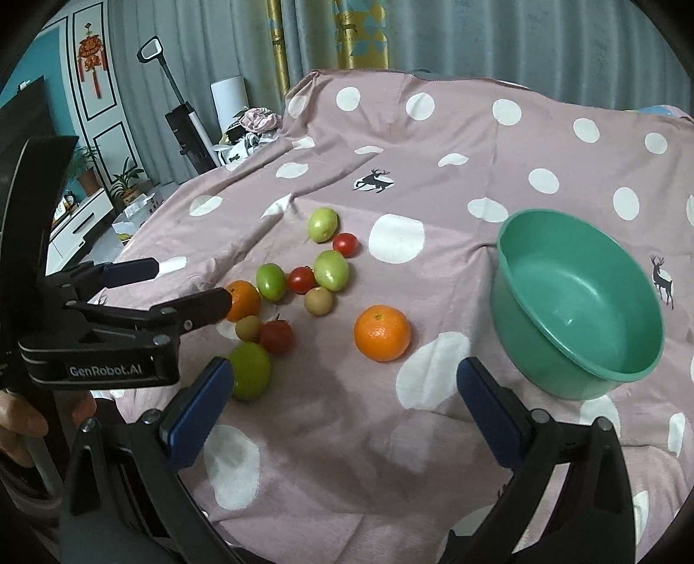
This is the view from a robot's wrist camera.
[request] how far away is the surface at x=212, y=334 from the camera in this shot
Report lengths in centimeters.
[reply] 24.7
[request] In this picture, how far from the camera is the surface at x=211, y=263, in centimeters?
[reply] 28.3
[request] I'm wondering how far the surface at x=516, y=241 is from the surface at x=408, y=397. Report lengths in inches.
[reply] 7.6
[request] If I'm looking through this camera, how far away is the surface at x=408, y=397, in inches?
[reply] 7.4
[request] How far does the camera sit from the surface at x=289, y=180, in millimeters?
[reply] 480
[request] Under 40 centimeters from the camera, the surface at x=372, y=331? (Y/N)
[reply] Y.
